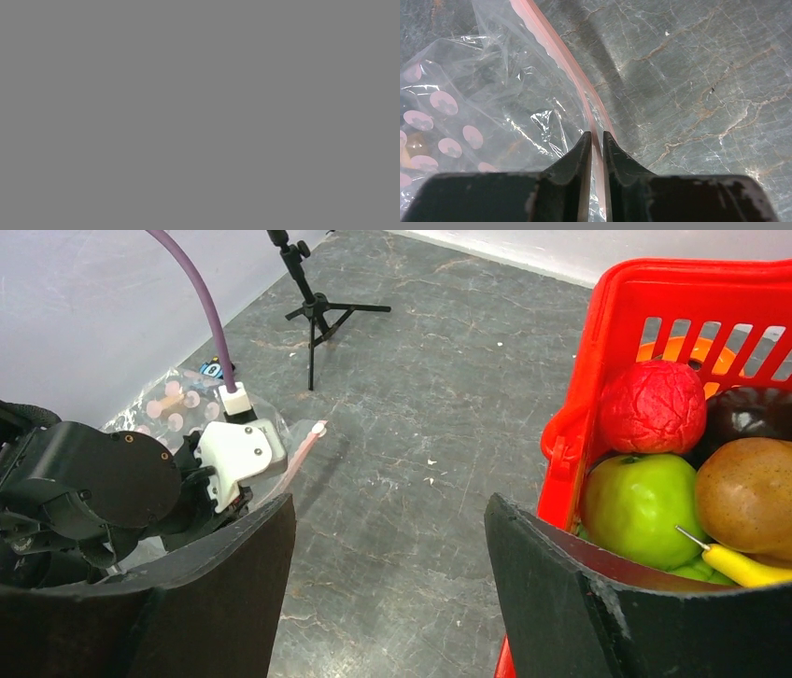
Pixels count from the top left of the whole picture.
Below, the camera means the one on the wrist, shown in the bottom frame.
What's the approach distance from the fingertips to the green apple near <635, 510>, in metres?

Roughly 0.049 m.

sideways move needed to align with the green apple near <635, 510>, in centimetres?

15.0 cm to the right.

